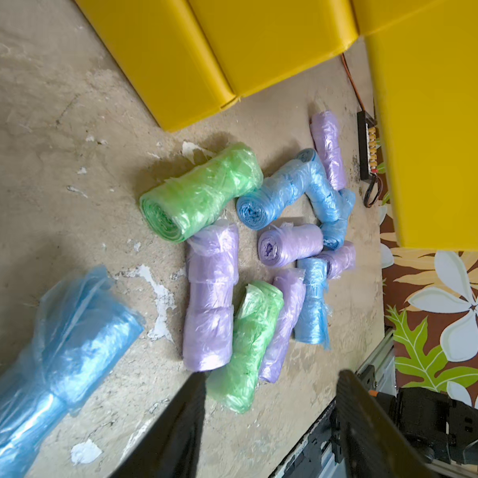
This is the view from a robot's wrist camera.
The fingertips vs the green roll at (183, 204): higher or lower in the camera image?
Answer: Lower.
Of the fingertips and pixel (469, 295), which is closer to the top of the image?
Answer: Pixel (469, 295).
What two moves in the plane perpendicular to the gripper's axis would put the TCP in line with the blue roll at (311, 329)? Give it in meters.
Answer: Right by 0.043 m, down by 0.154 m.
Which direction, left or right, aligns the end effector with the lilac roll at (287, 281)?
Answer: Right.
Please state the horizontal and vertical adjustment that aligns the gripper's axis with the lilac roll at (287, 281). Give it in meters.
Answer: Right by 0.013 m, down by 0.083 m.
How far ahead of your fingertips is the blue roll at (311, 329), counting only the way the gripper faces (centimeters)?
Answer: About 17.9 cm.
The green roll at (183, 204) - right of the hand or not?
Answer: Nope.
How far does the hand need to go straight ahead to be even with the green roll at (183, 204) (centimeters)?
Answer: About 10.3 cm.
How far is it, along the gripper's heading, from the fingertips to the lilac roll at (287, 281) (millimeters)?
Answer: About 173 mm.
